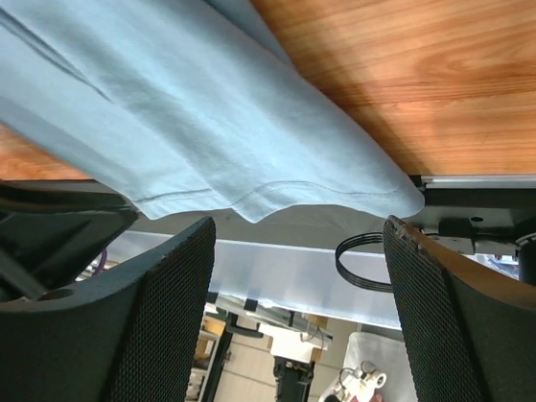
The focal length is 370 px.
How far is the cloth at x=144, y=71 from my fingertips, in centimetres? Use a full sentence. Distance from the claw tips to the cloth at x=144, y=71 is estimated at 9.5 centimeters.
